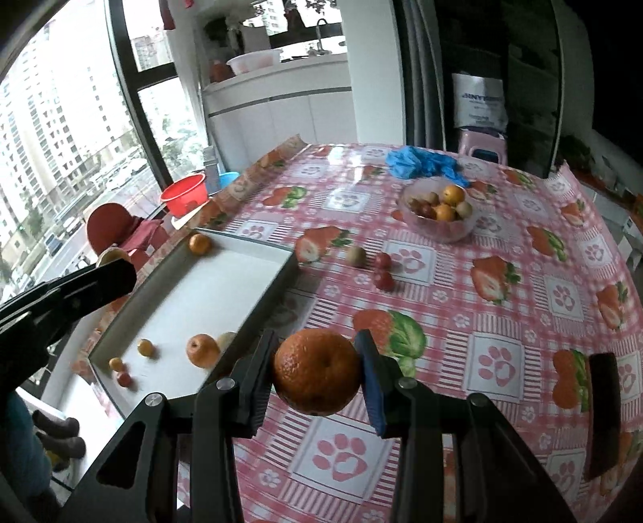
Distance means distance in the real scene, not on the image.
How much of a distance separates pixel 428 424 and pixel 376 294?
232mm

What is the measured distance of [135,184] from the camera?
140.8 cm

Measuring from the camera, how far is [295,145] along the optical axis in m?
0.641

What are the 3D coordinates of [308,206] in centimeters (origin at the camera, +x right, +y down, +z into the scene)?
(-1.3, -12.4, 43.5)

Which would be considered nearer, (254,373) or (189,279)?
(254,373)

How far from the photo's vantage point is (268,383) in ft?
0.300

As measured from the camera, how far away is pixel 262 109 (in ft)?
4.436

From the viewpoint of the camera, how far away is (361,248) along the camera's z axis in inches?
12.23

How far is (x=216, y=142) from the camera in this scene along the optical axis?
1.659m

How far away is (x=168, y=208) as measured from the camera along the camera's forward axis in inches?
53.80

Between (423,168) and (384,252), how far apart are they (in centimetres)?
27.5

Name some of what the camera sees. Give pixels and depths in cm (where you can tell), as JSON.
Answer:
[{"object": "clear glass bowl", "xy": [440, 231]}, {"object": "white rectangular tray", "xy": [225, 282], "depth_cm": 33.7}, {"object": "large round orange", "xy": [318, 372], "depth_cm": 8.8}]

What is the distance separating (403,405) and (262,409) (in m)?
0.050

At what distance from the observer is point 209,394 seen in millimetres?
70

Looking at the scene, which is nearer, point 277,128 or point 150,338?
point 150,338

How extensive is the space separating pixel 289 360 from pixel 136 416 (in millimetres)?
62

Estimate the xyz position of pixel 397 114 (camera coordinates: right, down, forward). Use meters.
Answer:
(0.429, -0.837, 1.040)

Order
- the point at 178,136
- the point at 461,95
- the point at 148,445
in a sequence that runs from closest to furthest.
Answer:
the point at 148,445
the point at 461,95
the point at 178,136
